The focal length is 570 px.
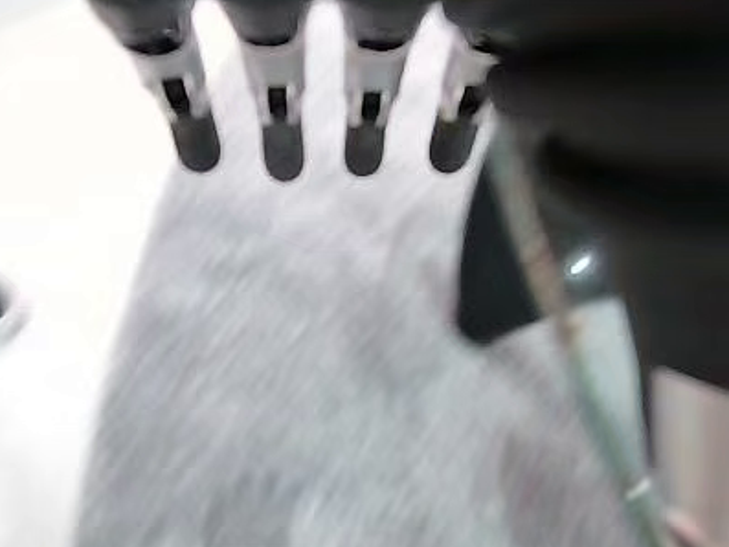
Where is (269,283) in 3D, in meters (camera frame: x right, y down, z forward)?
(-0.122, 0.014, 0.721)

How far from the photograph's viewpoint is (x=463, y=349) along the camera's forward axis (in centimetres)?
70.2

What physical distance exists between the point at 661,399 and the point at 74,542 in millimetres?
637

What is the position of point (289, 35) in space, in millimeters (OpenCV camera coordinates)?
(-15, -47, 115)

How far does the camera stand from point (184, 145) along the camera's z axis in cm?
15.4

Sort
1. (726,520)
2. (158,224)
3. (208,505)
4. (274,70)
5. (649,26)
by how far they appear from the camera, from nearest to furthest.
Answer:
1. (649,26)
2. (726,520)
3. (274,70)
4. (208,505)
5. (158,224)

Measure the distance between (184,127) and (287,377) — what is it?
1.781ft

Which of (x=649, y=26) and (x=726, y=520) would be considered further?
(x=726, y=520)

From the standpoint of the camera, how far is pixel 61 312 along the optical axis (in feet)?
2.23

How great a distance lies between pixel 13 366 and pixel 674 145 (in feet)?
2.42

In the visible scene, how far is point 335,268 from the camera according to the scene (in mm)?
741

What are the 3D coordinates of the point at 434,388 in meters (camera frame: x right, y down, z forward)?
(0.080, 0.135, 0.674)

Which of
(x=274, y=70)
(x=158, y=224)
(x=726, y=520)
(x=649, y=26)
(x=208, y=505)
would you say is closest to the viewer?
(x=649, y=26)

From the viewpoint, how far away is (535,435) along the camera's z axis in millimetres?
660

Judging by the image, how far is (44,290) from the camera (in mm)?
691

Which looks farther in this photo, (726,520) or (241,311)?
(241,311)

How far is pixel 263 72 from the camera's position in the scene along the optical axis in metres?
0.13

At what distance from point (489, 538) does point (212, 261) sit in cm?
45.4

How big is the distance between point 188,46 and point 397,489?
0.58 meters

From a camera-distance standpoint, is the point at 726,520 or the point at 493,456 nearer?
the point at 726,520

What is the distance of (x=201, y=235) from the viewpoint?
745 mm

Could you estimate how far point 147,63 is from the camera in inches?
4.66
